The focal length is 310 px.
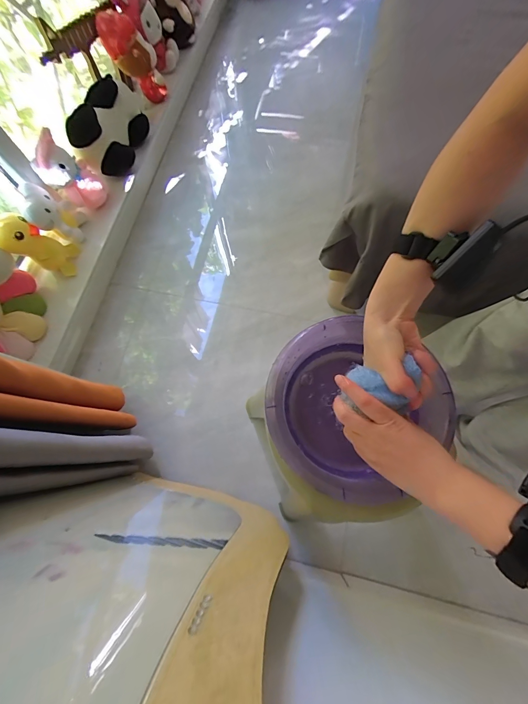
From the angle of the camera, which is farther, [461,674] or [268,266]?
[268,266]

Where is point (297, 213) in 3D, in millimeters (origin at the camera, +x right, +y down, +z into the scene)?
(131, -547, 1237)

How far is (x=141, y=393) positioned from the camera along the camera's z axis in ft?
3.347

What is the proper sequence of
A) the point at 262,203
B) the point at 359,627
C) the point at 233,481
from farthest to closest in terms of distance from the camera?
the point at 262,203, the point at 233,481, the point at 359,627

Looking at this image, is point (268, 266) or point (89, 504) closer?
point (89, 504)

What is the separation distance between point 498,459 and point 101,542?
839 mm

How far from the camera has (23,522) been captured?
49.8 centimetres

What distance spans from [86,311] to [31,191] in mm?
384

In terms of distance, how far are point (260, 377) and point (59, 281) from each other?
748 millimetres

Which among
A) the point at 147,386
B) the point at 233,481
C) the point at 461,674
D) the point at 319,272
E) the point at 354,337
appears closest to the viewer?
the point at 354,337

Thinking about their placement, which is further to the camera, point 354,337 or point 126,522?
point 126,522

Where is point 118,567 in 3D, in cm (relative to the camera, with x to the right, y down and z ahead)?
(-19.9, 29.5, 42.8)

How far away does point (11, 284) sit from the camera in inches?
36.98

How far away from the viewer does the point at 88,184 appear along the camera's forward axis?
1.037 m

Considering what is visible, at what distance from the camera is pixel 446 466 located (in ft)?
1.003

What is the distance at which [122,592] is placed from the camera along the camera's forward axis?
0.390 m

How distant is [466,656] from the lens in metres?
0.600

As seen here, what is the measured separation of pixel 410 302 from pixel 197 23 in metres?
1.891

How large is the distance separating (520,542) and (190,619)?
35.5 centimetres

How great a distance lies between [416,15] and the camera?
880mm

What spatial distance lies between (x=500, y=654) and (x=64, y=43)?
1.946 metres

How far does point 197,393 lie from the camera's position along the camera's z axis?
1.031m

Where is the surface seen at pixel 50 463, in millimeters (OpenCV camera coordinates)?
(-380, 199, 559)
